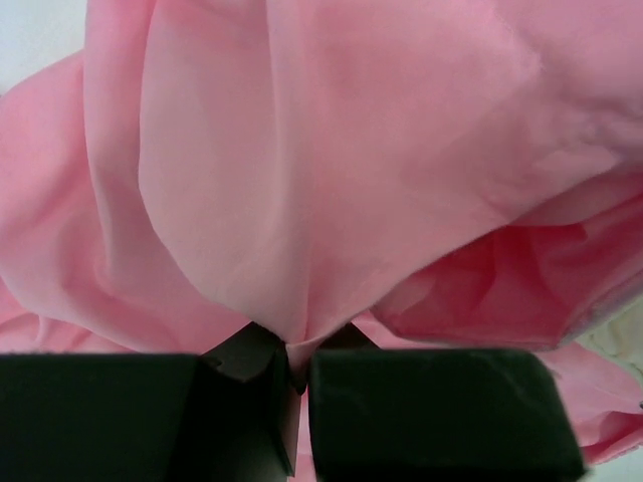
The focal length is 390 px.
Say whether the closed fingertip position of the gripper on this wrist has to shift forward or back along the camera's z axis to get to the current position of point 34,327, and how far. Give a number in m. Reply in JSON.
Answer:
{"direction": "forward", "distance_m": 0.127}

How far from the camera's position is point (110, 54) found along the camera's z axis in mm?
159

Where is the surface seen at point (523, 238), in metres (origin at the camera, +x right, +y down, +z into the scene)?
(0.083, -0.003, 0.163)

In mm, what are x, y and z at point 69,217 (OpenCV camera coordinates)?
(-148, -17, 227)

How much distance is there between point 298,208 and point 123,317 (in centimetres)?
16.0

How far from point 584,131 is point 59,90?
8.85 inches

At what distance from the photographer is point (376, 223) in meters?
0.139

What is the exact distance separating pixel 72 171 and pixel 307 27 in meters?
0.154

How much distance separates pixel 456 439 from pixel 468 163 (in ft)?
0.426

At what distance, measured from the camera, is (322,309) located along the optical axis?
11.0 centimetres

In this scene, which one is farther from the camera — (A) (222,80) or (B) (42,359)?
(A) (222,80)

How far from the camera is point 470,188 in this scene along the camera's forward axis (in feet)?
0.480

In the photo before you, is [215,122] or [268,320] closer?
[268,320]

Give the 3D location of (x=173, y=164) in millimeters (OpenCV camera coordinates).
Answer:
(-63, -34, 163)

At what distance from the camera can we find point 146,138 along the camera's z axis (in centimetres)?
16.2

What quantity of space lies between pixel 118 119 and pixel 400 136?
0.398 feet

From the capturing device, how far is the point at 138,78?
0.533 feet

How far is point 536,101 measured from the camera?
13.9 centimetres

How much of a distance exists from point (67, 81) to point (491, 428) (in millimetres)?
217

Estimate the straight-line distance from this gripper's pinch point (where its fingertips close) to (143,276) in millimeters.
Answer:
119

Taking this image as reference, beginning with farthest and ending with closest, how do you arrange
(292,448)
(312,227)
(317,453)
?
(312,227), (292,448), (317,453)

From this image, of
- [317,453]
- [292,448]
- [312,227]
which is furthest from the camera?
[312,227]

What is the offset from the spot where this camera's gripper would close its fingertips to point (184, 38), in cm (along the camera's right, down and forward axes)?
(-4.9, -9.8, 0.3)

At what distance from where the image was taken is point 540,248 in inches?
6.29

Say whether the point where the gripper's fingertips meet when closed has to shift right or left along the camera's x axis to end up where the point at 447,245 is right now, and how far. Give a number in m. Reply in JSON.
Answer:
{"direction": "right", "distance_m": 0.051}

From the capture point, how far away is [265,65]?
5.80 inches

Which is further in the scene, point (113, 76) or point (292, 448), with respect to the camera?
point (113, 76)
